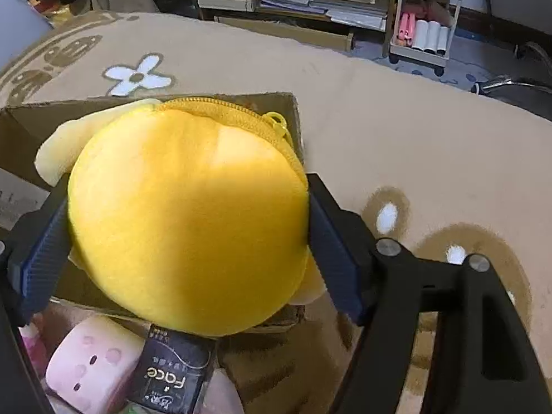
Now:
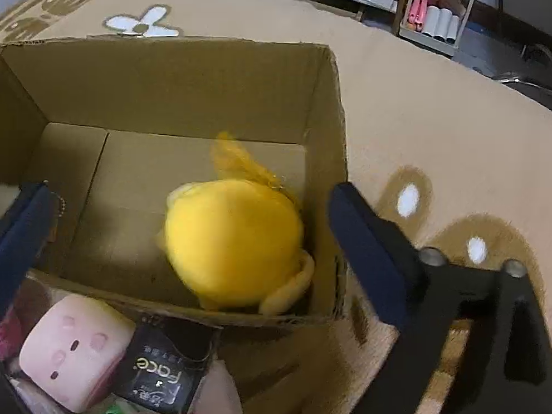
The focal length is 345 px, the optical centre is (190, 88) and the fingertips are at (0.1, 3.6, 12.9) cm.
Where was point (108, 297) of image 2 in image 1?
[121, 316]
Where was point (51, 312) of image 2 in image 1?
[71, 334]
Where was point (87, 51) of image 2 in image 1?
[89, 110]
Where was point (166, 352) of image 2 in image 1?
[171, 362]
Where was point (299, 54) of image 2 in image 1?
[267, 103]
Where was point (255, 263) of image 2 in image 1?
[242, 275]
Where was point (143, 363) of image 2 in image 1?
[152, 372]
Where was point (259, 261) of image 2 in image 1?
[245, 273]
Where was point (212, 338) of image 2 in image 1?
[211, 348]
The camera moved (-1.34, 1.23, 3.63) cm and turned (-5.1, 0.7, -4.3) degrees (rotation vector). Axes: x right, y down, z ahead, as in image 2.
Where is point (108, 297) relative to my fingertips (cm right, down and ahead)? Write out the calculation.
Same point in image 1: (121, 316)
Lens distortion: too large to triangulate
Depth by eye ≈ 12.0 cm
Right of the camera ≈ -3.4 cm
Down from the camera ≈ 8.6 cm
Offset = (right, down, depth) - fingertips = (-3.4, 8.6, 12.0) - (0.1, 3.6, 12.9) = (-3.5, 5.0, -0.9) cm
Between the fingers? no
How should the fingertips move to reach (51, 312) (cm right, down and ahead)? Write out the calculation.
Same point in image 1: (71, 334)
Lens distortion: too large to triangulate
Depth by eye ≈ 16.2 cm
Right of the camera ≈ -8.3 cm
Down from the camera ≈ 13.5 cm
Offset = (right, down, depth) - fingertips = (-8.3, 13.5, 16.2) - (0.1, 3.6, 12.9) = (-8.4, 9.9, 3.3) cm
Between the fingers? no
